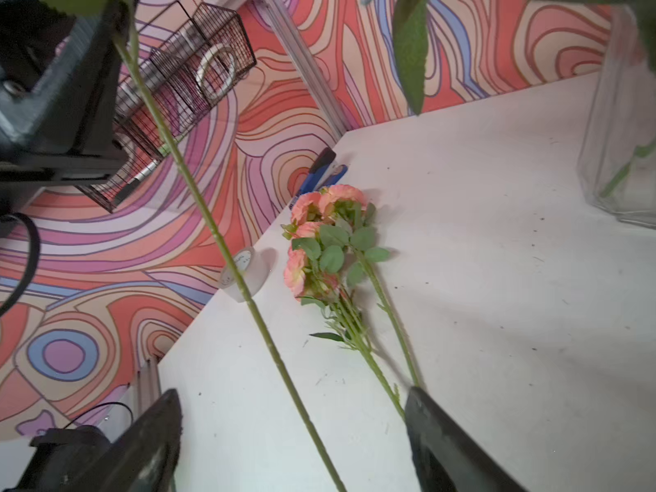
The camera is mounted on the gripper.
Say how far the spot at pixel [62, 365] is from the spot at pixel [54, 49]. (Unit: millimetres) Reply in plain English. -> In the real scene, the spot at pixel [62, 365] and the spot at pixel [54, 49] are separated by 609 millimetres, point to point.
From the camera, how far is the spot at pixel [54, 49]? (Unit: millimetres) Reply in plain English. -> The distance from the camera to the spot at pixel [54, 49] is 124 millimetres.
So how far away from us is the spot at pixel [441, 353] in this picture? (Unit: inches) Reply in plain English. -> From where the picture was taken, the spot at pixel [441, 353] is about 10.7 inches away.
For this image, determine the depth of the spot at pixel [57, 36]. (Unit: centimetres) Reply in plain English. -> Looking through the camera, the spot at pixel [57, 36] is about 12.0 centimetres away.
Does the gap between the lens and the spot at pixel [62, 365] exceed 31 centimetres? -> yes
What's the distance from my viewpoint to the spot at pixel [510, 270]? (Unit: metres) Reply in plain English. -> The depth of the spot at pixel [510, 270] is 0.288 metres.
